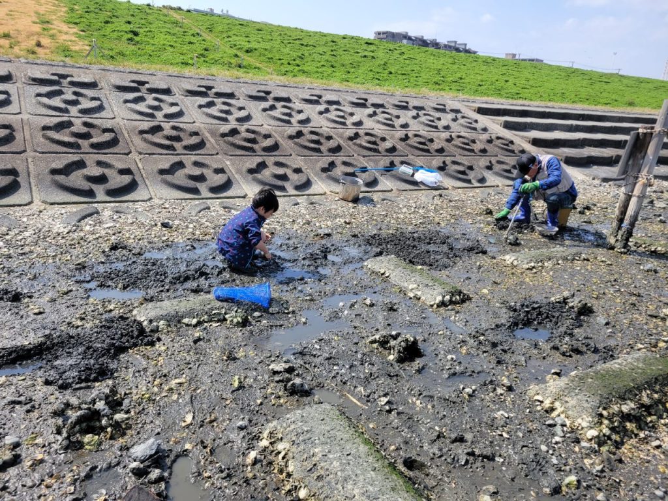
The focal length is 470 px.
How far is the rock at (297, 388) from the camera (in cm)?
334.6
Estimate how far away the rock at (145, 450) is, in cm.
265.8
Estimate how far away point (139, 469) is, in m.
2.55
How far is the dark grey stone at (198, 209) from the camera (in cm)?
682.0
